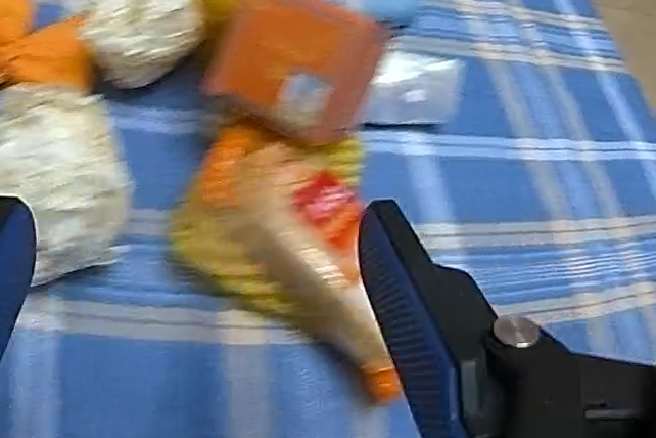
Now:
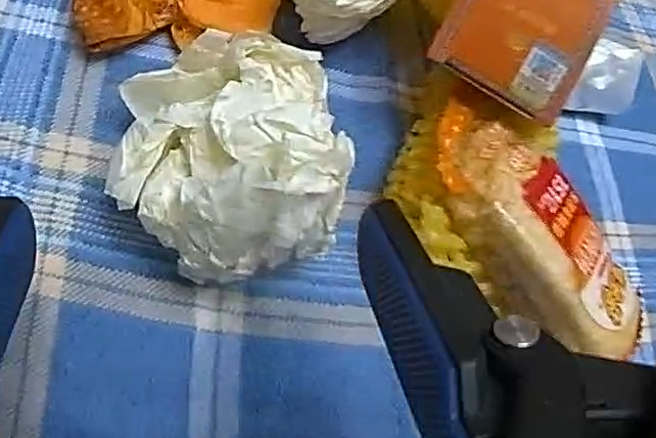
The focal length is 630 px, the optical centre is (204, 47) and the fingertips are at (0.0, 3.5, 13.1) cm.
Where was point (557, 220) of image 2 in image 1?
[331, 225]
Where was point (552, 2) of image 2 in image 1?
[308, 35]
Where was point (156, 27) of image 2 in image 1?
out of view
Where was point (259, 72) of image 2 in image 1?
[41, 118]
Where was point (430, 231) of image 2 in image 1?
[209, 241]
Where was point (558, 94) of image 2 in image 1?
[329, 113]
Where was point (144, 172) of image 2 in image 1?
out of view
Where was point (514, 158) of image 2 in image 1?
[282, 173]
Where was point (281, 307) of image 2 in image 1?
[91, 308]
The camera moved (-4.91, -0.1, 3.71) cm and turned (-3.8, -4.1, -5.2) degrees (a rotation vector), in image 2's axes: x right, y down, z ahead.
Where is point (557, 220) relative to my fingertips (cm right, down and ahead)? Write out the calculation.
Same point in image 1: (331, 225)
Lens distortion: too large to triangulate
Depth: about 14.5 cm
Right of the camera: about 9.5 cm
Down from the camera: about 4.6 cm
Offset = (right, down, depth) - fingertips = (9.5, 4.6, 14.5) - (0.0, 3.5, 13.1) = (9.5, 1.1, 1.4) cm
Would the fingertips close on that exact spot? no
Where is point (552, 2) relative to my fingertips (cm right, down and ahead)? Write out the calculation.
Same point in image 1: (308, 35)
Lens distortion: too large to triangulate
Depth: about 15.5 cm
Right of the camera: about 9.7 cm
Down from the camera: about -1.2 cm
Offset = (right, down, depth) - fingertips = (9.7, -1.2, 15.5) - (0.0, 3.5, 13.1) = (9.7, -4.7, 2.4) cm
Would the fingertips close on that exact spot? no
